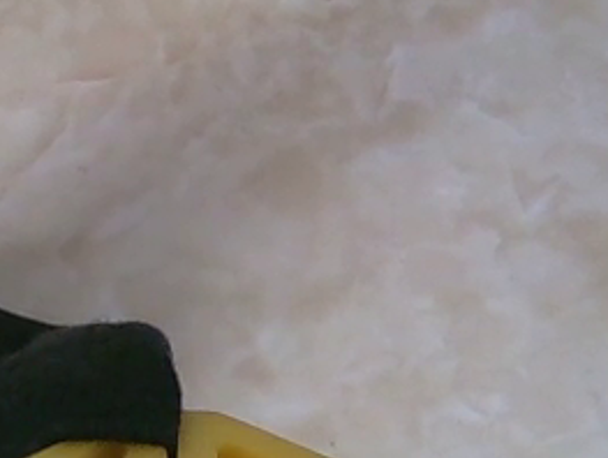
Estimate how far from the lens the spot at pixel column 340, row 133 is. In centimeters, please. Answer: Roughly 35.0 cm from the viewpoint.
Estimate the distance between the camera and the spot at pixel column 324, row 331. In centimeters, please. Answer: Approximately 32.8 cm.
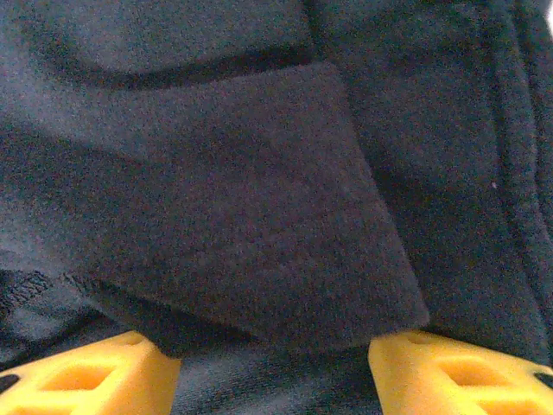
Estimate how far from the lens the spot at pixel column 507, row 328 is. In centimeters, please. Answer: Roughly 7.5 cm from the viewpoint.
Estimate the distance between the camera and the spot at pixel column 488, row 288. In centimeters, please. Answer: Approximately 7.7 cm.
